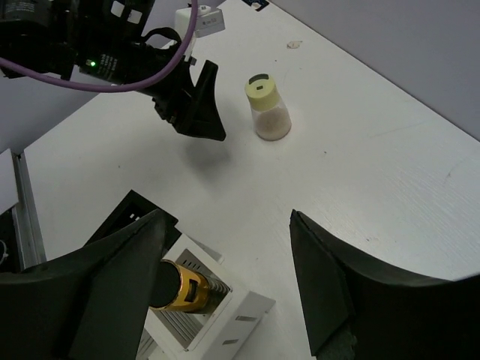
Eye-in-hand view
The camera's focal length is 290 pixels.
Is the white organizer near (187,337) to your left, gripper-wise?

yes

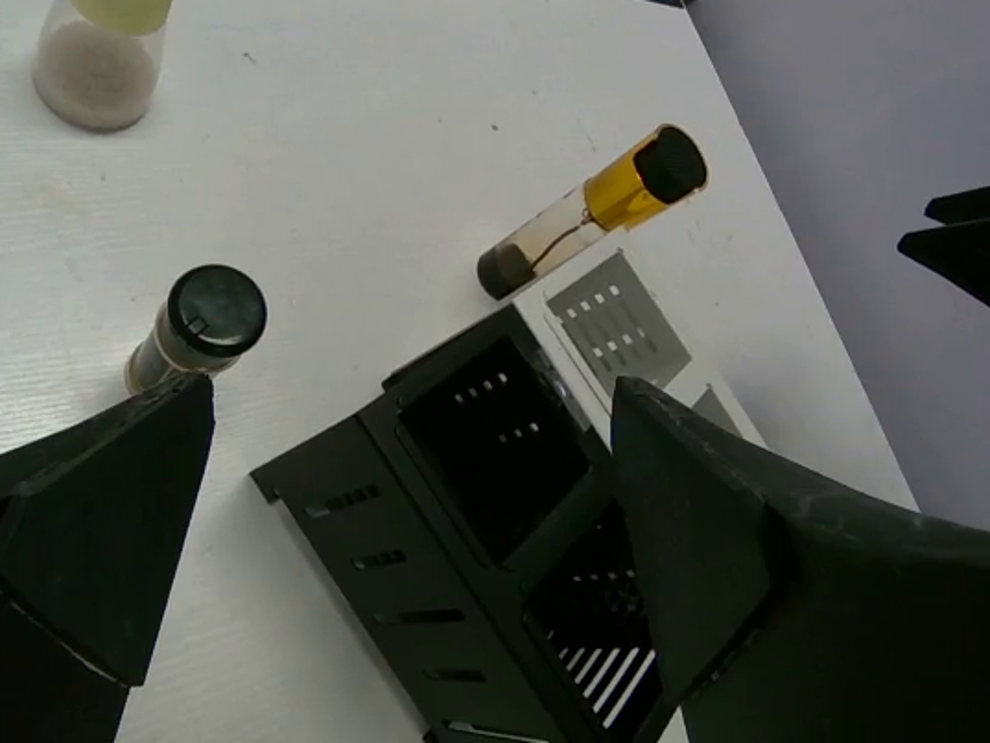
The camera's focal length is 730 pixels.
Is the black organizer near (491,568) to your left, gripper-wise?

no

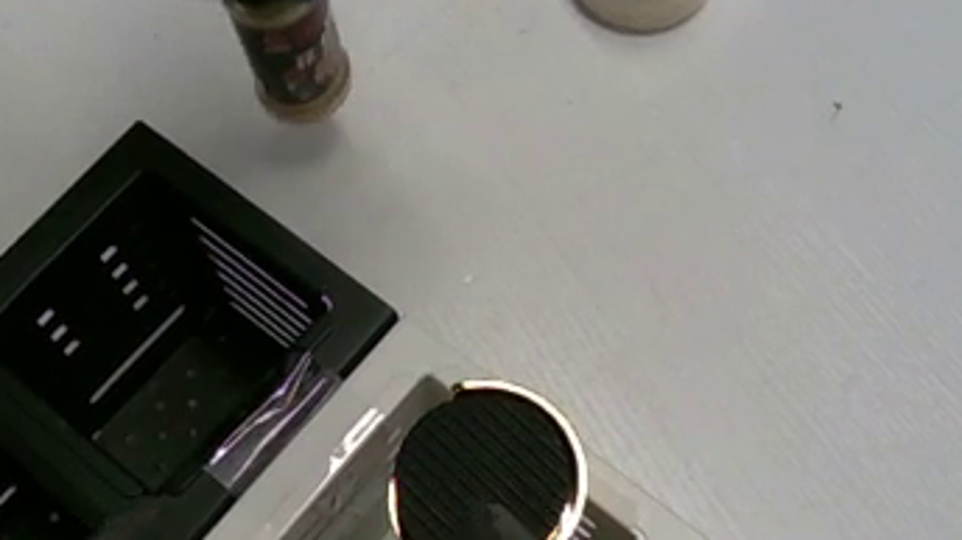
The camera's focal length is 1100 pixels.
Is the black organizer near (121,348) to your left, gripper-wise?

yes

